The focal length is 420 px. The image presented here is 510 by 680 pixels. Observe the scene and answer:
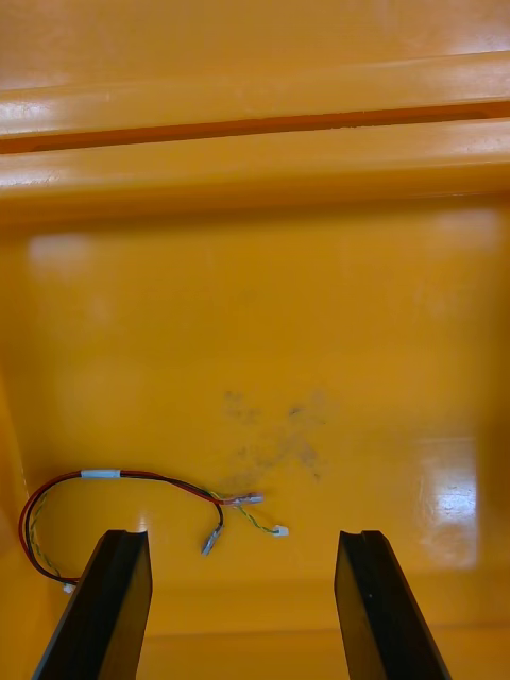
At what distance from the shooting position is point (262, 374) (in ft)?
0.75

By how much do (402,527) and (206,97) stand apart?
0.812 feet

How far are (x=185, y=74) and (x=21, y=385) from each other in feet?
0.59

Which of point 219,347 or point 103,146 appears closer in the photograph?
point 103,146

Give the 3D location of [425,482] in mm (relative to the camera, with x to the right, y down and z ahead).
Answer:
(105, 83, 243)

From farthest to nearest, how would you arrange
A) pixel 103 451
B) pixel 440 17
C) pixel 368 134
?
pixel 103 451, pixel 440 17, pixel 368 134

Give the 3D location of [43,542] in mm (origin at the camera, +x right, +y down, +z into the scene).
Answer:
(-124, 124, 254)

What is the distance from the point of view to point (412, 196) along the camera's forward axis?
0.20 m

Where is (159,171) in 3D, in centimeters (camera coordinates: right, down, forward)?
(-3.0, -5.8, 14.5)

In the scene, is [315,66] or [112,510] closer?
[315,66]

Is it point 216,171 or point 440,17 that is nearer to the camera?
point 216,171

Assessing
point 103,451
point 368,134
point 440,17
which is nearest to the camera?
point 368,134

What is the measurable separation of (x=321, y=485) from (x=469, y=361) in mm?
107

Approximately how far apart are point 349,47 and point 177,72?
0.262 feet

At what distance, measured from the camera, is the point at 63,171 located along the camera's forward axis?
0.14 m

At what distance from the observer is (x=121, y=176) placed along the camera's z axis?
145 mm

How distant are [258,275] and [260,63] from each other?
98 millimetres

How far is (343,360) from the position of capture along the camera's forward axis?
0.743ft

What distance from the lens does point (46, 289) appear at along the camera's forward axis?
0.22m

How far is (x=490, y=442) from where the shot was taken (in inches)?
9.34

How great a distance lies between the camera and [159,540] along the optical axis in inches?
9.94

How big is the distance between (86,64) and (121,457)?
202 mm

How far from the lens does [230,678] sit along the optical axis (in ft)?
0.81
